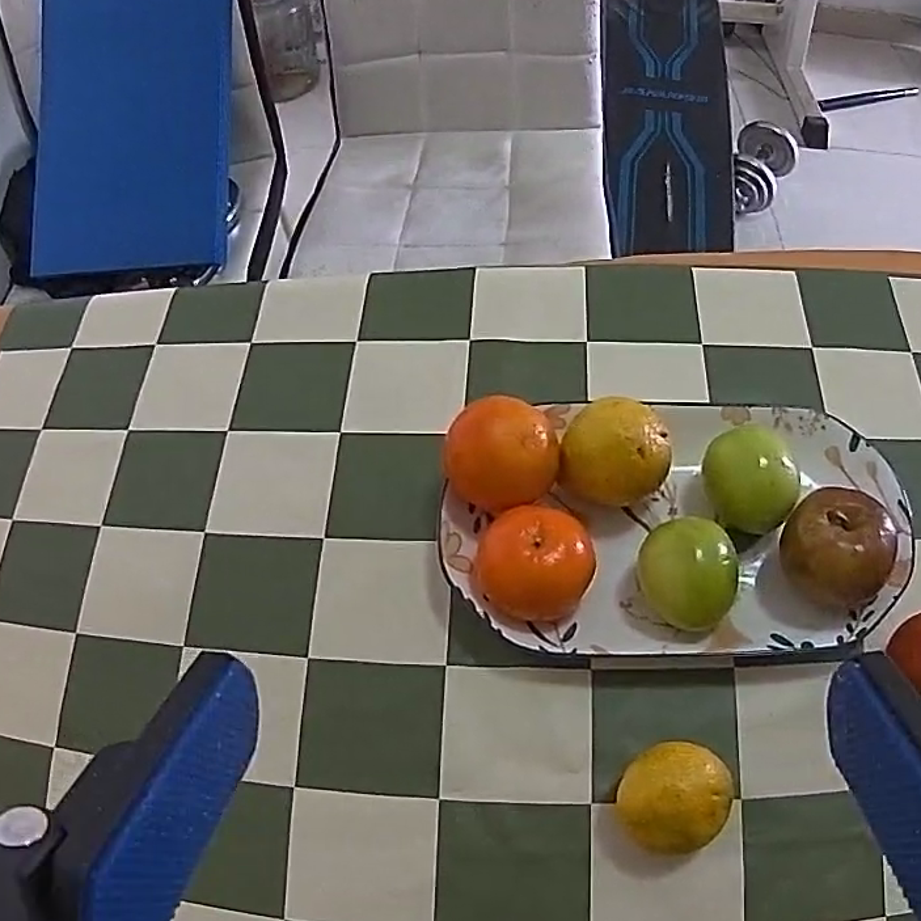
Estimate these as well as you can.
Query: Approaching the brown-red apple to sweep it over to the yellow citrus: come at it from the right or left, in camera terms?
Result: Right
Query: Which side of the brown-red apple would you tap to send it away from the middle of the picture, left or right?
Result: Left
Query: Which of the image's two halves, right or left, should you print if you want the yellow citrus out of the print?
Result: Left
